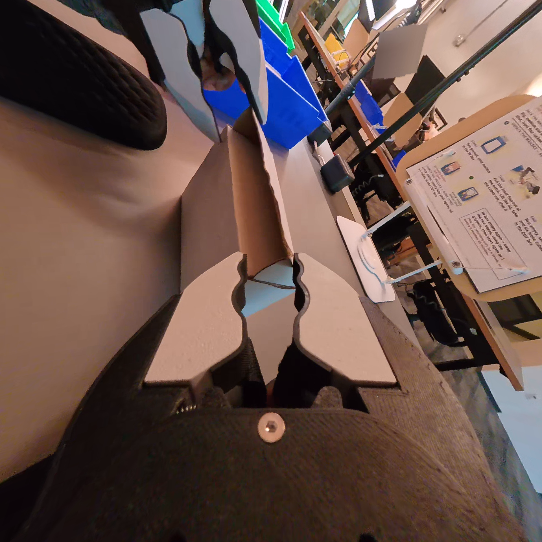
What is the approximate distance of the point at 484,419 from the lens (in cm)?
287.1

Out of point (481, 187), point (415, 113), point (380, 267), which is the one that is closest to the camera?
point (481, 187)

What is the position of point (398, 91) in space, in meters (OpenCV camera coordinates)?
(1.537, -2.164, 2.748)

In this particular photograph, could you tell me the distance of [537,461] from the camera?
9.872 ft

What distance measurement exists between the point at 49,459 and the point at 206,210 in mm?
186

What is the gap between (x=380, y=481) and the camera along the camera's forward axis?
0.043m

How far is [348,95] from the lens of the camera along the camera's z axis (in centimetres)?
80.9

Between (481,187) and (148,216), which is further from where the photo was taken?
(481,187)

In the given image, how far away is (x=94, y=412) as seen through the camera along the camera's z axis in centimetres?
5.6

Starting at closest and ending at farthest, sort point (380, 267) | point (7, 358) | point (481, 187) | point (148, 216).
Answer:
point (7, 358), point (148, 216), point (481, 187), point (380, 267)

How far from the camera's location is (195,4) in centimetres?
17.9

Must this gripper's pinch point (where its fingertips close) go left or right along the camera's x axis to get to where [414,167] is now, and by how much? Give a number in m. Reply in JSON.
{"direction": "right", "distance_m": 0.303}

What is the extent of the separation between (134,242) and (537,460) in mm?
5255

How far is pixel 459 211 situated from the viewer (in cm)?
42.8

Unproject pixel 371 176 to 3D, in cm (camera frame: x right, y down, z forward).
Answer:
(79.7, -75.7, 181.2)

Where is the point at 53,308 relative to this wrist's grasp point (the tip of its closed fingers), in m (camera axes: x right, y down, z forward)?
(-0.149, 0.034, 0.012)

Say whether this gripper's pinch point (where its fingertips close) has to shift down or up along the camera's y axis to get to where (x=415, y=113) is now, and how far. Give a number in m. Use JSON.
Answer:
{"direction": "up", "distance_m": 0.914}

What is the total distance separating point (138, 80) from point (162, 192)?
0.148 metres

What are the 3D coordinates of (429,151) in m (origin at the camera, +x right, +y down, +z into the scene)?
(0.330, -0.248, 0.474)

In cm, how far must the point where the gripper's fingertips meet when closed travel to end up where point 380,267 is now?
53.8

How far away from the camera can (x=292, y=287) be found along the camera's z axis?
16.8 cm

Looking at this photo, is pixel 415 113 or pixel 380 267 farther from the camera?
pixel 415 113

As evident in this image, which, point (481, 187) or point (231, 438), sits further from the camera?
point (481, 187)

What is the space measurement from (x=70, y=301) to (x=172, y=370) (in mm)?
153

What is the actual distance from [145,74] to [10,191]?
0.266 meters

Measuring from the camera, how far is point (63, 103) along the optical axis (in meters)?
0.206

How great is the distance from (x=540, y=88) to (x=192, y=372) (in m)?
5.791
